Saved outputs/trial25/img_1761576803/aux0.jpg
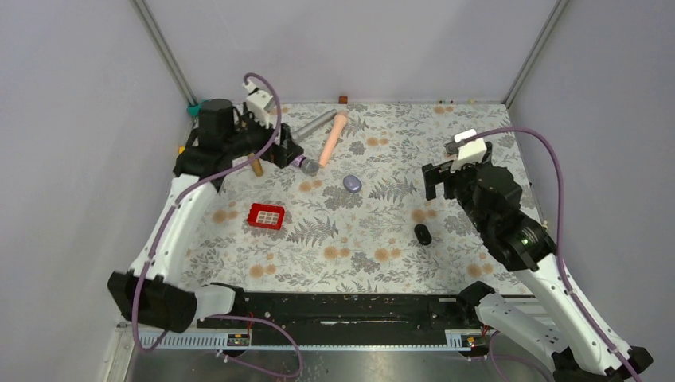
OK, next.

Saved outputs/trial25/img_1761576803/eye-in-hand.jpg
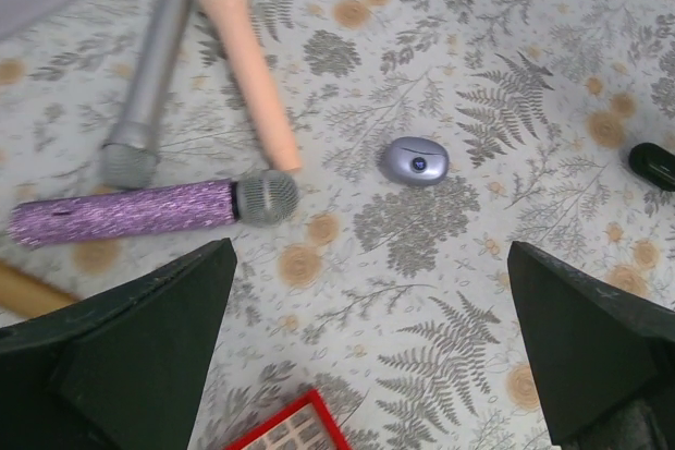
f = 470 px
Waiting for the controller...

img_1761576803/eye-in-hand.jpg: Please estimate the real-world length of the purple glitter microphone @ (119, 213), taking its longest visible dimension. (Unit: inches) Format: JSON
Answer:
{"value_in": 9}
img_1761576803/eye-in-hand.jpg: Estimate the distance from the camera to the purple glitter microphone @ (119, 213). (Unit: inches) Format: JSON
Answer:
{"value_in": 16}
